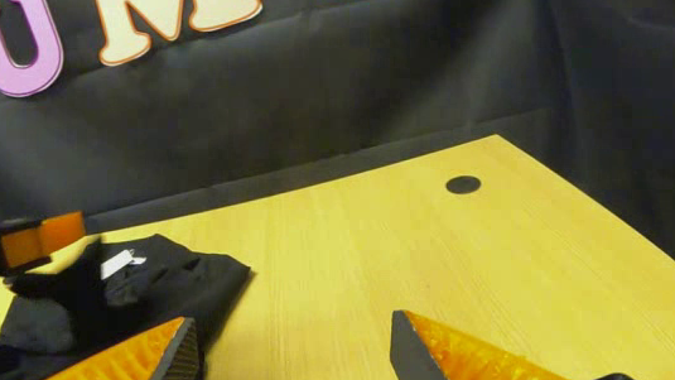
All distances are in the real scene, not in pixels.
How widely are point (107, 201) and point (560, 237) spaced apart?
3.072 feet

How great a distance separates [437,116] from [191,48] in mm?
563

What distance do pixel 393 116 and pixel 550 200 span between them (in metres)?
0.471

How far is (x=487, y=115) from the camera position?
0.916 m

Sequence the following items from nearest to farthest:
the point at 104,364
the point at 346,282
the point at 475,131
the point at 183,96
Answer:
the point at 104,364
the point at 346,282
the point at 183,96
the point at 475,131

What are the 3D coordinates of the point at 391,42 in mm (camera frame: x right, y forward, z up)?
(122, 824, 350)

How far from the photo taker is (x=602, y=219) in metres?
0.440

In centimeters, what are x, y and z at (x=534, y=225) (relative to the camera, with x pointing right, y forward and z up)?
(24.4, 47.2, -4.9)

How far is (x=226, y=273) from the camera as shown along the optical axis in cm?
51.6

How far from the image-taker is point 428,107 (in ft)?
2.967

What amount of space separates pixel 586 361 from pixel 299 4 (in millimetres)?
815

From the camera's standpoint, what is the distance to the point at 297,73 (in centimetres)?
83.1

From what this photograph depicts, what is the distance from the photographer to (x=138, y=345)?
11.9 centimetres

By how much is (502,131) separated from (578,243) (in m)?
0.572

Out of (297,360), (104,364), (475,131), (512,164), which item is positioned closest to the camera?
(104,364)

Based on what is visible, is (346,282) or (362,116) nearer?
(346,282)

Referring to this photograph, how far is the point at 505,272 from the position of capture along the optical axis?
1.360 feet

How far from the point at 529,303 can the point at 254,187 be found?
69.7cm

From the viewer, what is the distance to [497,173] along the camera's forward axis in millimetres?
608

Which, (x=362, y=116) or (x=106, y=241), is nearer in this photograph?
(x=106, y=241)

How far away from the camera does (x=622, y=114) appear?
730 millimetres

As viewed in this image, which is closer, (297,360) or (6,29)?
(297,360)

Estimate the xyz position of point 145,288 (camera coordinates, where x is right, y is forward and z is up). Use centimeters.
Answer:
(-26.1, 51.9, -15.8)
